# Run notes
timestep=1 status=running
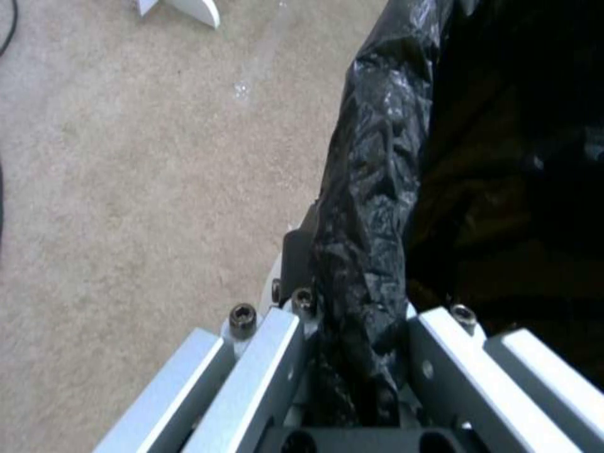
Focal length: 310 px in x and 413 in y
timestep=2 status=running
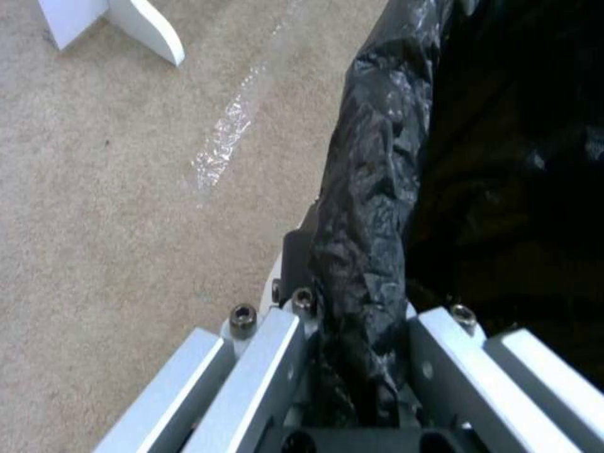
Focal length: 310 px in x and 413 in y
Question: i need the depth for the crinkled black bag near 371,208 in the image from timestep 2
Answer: around 9.4 cm

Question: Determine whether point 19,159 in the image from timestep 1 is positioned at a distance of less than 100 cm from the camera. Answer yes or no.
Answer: yes

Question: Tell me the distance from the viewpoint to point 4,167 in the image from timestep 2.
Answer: around 41.2 cm

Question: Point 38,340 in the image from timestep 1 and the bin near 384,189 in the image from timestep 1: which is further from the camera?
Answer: point 38,340 in the image from timestep 1

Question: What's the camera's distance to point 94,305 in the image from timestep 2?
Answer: around 37.7 cm

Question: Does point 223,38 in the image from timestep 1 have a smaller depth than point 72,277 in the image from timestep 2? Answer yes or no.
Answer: no

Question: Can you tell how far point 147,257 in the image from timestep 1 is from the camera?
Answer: around 49.4 cm

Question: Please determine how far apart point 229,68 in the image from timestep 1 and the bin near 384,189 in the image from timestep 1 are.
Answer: around 71.4 cm

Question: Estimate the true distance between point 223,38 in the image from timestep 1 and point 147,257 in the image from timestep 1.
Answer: around 48.4 cm

